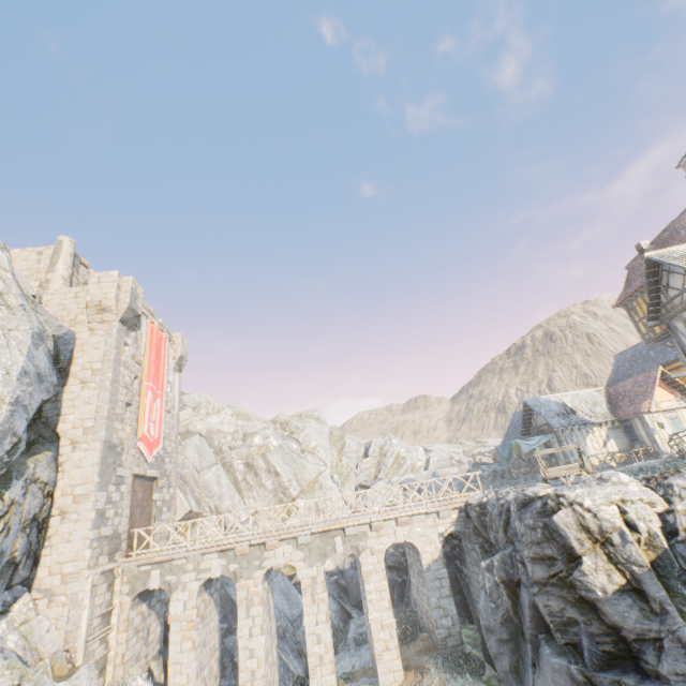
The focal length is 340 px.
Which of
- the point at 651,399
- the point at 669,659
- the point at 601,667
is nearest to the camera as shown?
the point at 669,659

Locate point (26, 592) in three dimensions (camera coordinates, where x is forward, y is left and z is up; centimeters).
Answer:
(1332, 1230, -968)

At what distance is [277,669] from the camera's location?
1769 centimetres

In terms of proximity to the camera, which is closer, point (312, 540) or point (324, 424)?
point (312, 540)

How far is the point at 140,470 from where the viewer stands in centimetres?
1941

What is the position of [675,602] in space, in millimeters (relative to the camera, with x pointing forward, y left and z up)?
(8586, -8331, -6507)

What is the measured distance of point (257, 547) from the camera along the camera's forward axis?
1695cm

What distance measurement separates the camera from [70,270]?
74.2ft

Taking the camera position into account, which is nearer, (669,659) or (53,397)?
(669,659)

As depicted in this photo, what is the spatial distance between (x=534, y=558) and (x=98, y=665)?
1784 centimetres

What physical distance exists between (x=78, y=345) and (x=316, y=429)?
28.1 m

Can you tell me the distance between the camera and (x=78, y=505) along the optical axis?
1516cm

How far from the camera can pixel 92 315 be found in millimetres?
18781

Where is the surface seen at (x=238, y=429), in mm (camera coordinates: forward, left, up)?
(36562, 11140, -9198)

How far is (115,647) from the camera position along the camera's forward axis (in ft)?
49.3

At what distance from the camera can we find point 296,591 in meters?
26.2

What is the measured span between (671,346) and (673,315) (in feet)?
16.6

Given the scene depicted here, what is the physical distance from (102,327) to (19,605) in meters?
12.2

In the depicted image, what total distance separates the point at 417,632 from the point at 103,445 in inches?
730

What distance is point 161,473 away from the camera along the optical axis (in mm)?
21797

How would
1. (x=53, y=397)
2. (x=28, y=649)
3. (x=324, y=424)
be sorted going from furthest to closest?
(x=324, y=424) → (x=53, y=397) → (x=28, y=649)

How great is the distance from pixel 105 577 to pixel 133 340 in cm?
1189

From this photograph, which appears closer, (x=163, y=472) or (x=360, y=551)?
(x=360, y=551)
